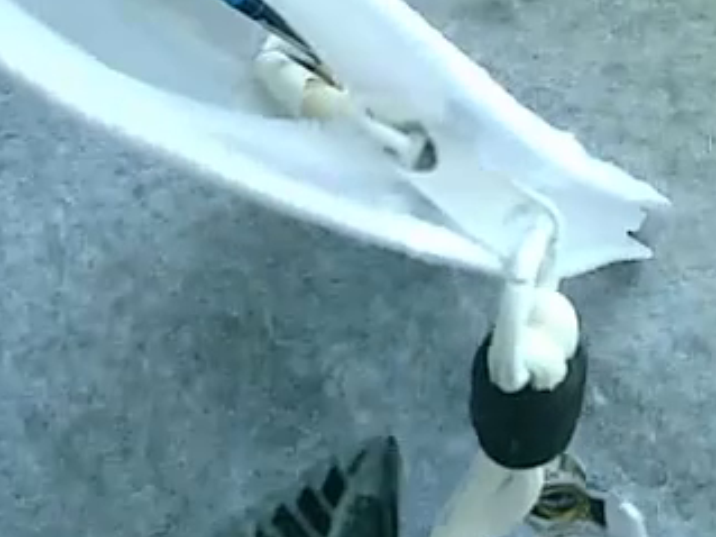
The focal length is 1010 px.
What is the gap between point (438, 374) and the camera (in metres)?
0.284

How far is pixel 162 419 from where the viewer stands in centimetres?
28.3

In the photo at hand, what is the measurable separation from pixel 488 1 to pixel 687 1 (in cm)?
7.5

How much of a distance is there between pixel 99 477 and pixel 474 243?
0.162 m

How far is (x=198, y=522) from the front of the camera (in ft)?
0.866

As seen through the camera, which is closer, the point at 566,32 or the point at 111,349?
the point at 111,349

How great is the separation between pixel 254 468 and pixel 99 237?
95mm

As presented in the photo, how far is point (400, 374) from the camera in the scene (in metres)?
0.284

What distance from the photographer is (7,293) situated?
0.312m

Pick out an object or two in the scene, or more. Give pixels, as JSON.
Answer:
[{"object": "pouch", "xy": [263, 75]}]

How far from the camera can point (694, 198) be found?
1.031ft

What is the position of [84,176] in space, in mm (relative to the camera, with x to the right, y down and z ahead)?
(-87, -29, 336)

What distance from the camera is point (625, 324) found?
0.288 metres

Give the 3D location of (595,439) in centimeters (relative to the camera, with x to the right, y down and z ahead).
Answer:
(6.4, 4.6, 26.8)

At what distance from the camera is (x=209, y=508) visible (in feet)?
0.872

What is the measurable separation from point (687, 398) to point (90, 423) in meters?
0.164
